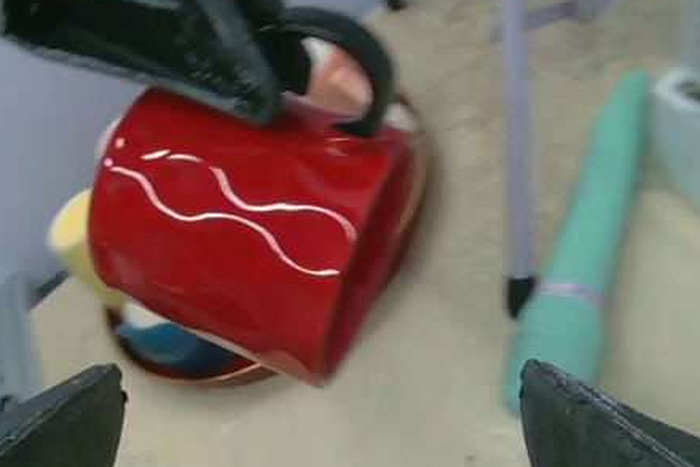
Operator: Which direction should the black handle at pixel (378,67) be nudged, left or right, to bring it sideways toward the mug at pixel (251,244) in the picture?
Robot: Left
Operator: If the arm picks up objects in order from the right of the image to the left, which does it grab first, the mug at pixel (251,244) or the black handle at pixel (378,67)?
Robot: The black handle
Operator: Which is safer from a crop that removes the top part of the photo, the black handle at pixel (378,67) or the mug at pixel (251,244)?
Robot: The mug
